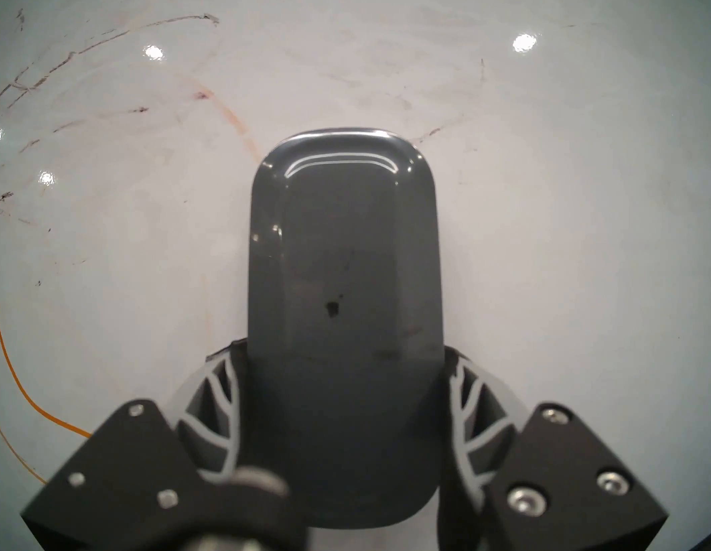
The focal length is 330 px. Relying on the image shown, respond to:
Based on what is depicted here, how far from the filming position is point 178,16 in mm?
125

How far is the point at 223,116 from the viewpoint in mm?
124

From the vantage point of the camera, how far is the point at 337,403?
9.9cm

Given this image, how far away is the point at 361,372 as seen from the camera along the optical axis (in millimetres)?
99

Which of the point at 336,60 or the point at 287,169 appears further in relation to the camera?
the point at 336,60

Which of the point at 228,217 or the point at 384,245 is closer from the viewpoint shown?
the point at 384,245

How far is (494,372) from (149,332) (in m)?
0.136

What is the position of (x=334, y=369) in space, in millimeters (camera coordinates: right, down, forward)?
(-6, 29, 98)

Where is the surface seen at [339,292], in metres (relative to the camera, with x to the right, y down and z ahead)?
(-0.005, 0.005, 0.099)

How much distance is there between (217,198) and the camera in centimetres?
12.4

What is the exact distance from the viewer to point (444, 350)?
4.46 inches

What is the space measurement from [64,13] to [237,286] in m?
0.194

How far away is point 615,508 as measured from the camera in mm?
46

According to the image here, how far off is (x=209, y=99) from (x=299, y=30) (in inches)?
1.88

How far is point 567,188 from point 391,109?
0.076 meters

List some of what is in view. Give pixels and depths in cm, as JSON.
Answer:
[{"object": "eraser", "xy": [343, 263], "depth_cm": 9.9}]

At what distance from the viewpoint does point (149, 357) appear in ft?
0.407

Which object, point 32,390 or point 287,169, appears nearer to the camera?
point 287,169
